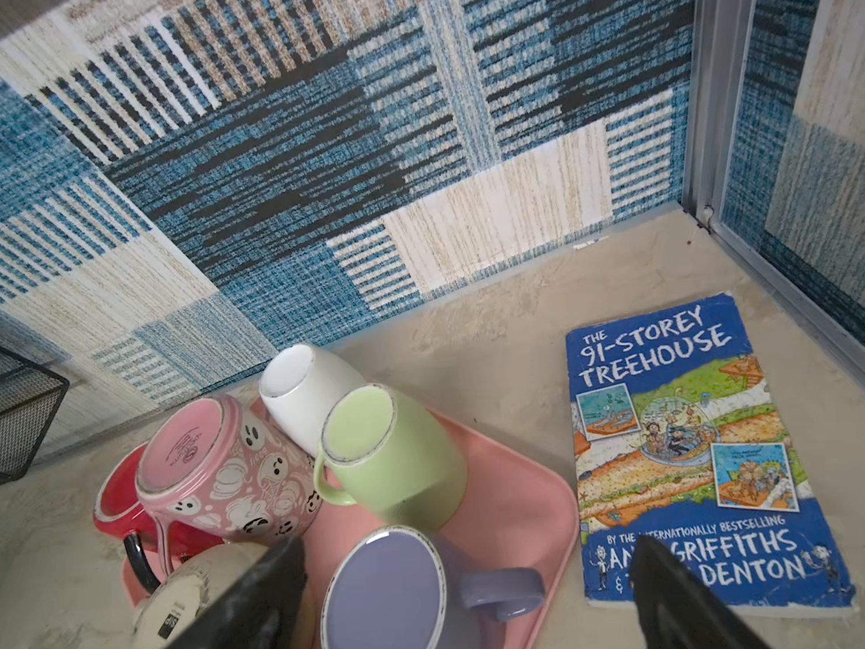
- Which is closer to the fingertips of the gripper in this image, the pink tray at (515,522) or the pink mug at (223,474)?
= pink tray
- Relative to the pink mug at (223,474), which way is the blue book in the photo: right or left?
= right
- Which way along the image's horizontal axis does the pink mug at (223,474) need to go to meet the green mug at (392,455)? Reply with left or right.
= right
- Answer down or up: on screen, which way is the purple mug at (415,614) from the green mug at (392,455)?
= down
- Assuming the blue book stays put, should the purple mug at (415,614) be carried down or up in the picture to reach it?
= up
- Does the white mug at (308,381) lie farther from the camera than the purple mug at (415,614), or closer to it?
= farther
- Please say whether the blue book appears left or right of the white mug at (308,381) in the photo.
= right
